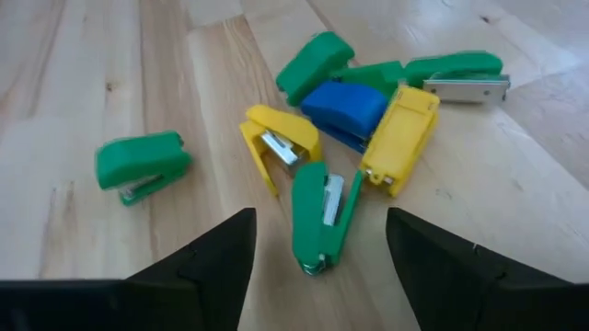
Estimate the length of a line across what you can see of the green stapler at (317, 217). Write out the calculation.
Actual span ≈ 2.1 cm
Edges: (292, 211), (350, 226)
Span in pixels = √((350 - 292)² + (226 - 211)²) = 60 px
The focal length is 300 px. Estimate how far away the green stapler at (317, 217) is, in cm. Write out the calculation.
Depth = focal length × actual span / span in pixels = 300 × 2.1 / 60 = 10.5 cm
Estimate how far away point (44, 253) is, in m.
0.135
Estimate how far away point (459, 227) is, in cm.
10.8
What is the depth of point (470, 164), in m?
0.120
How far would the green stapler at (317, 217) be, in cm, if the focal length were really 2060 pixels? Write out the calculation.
Depth = focal length × actual span / span in pixels = 2060 × 2.1 / 60 = 72.1 cm
